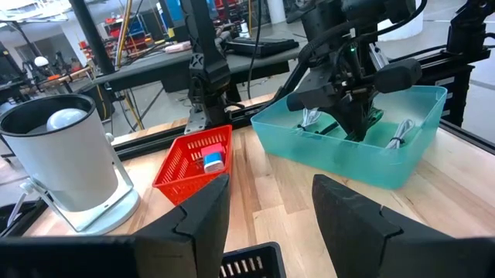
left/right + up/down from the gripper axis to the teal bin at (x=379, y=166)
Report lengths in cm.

14.6 centimetres to the right, 7.6 centimetres down

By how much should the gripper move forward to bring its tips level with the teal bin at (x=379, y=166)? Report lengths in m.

0.177 metres

